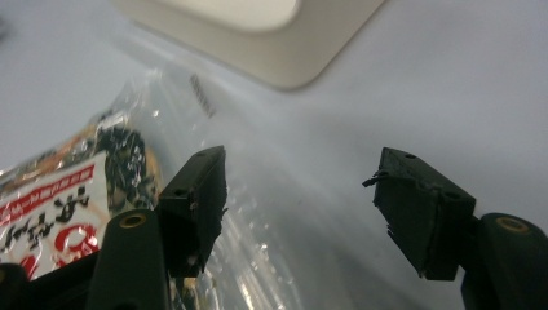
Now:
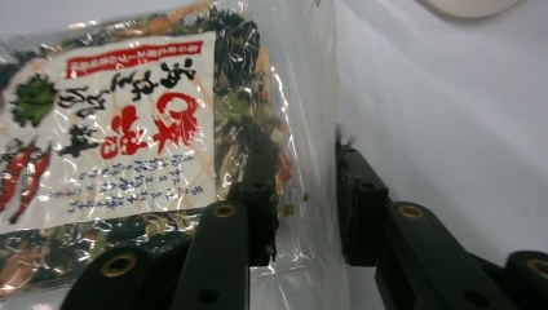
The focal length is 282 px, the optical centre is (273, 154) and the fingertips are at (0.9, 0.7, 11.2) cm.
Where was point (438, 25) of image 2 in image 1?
[275, 97]
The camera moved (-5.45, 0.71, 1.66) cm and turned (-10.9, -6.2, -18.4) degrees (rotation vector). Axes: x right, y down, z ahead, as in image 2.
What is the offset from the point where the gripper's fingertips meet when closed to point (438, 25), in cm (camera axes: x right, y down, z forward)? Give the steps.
Match in image 1: (275, 97)
Lens distortion: small
Without the rotation = (275, 97) rotated by (10.9, 6.2, 18.4) degrees = (334, 47)
Disparity in x = 334 − 438 = -104 px
Pixels from centre = 334 − 273 = 61 px
Depth = (focal length × move right − pixels from centre × move ahead) ÷ disparity = (282 × (-5.45) − 61 × 1.66) ÷ (-104) = (-1536.9 − 101.26) ÷ (-104) = -1638.16 ÷ (-104) = 15.8 cm
Right of the camera ≈ 9.4 cm
Down from the camera ≈ -7.3 cm
Offset = (right, down, depth) − fingertips = (9.4, -7.3, 15.8) − (0.9, 0.7, 11.2) = (8.5, -8.0, 4.6) cm
Between the fingers? no
